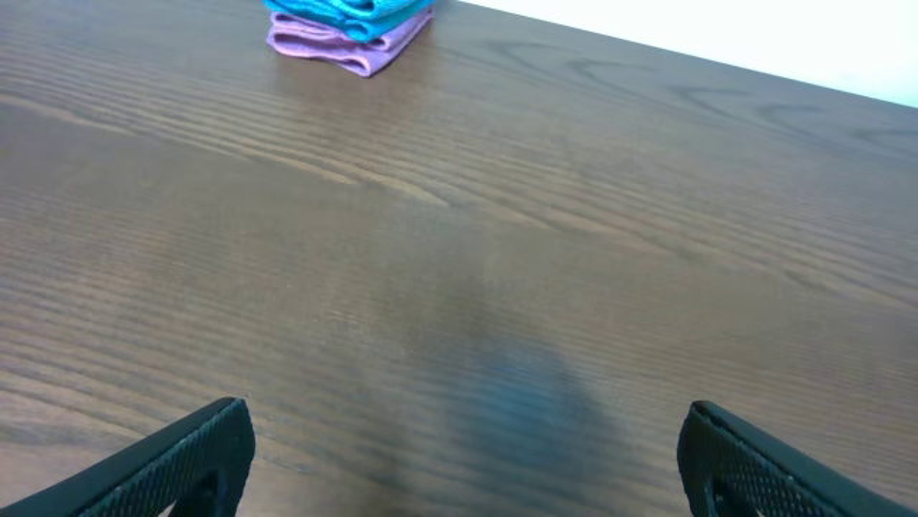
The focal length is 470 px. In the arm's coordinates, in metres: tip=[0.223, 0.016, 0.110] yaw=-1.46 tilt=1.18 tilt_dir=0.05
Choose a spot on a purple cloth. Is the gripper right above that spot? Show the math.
Purple cloth: pixel (301, 38)
Where the gripper would land: below the picture
Gap right in the picture ≈ -0.128 m
Gap up in the picture ≈ 0.374 m
Picture right, in the arm's axes = (cos(yaw), sin(yaw)) = (cos(-1.46), sin(-1.46)) = (0.111, -0.994)
Picture up, in the arm's axes = (-sin(yaw), cos(yaw)) = (0.994, 0.111)
Move = gap right × picture right + gap up × picture up = -0.128 × (0.111, -0.994) + 0.374 × (0.994, 0.111) = (0.358, 0.169) m
Goal = tip + move = (0.223, 0.016) + (0.358, 0.169) = (0.581, 0.185) m
Distance to move = √(0.358² + 0.169²) = 0.396 m
Lined up (within 0.02 m)? 0.396 ≥ 0.02, so no
